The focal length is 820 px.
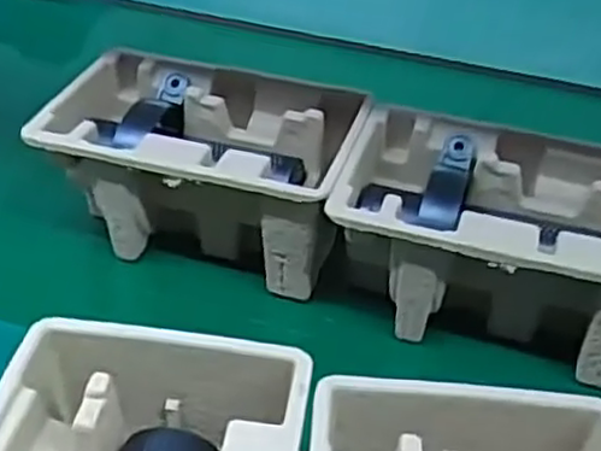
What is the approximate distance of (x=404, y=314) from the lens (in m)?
0.553

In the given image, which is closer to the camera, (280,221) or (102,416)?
(102,416)

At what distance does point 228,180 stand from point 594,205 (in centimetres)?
24.8

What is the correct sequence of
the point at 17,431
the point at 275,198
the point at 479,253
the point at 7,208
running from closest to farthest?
the point at 17,431, the point at 479,253, the point at 275,198, the point at 7,208

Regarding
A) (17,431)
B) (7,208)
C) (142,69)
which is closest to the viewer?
(17,431)

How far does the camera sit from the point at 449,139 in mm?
588

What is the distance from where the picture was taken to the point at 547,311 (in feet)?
1.799

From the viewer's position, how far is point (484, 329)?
1.892ft

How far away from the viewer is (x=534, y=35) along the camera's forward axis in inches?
44.70

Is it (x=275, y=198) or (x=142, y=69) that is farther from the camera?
(x=142, y=69)

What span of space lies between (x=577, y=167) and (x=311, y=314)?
0.715ft

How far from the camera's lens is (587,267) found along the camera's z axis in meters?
0.478

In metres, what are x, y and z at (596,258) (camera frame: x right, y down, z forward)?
(0.176, 0.020, 0.483)

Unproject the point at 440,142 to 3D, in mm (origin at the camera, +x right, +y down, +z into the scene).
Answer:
(101, -60, 591)

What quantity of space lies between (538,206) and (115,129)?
0.307 meters

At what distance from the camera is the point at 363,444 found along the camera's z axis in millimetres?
412

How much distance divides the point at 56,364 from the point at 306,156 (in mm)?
257

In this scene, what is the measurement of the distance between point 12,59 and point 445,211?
1222mm

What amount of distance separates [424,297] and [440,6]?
71.7 centimetres

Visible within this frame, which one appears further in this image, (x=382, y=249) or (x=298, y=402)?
(x=382, y=249)

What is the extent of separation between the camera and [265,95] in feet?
2.125

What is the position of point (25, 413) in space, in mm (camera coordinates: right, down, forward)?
(-128, 87, 381)

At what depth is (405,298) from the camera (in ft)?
1.788
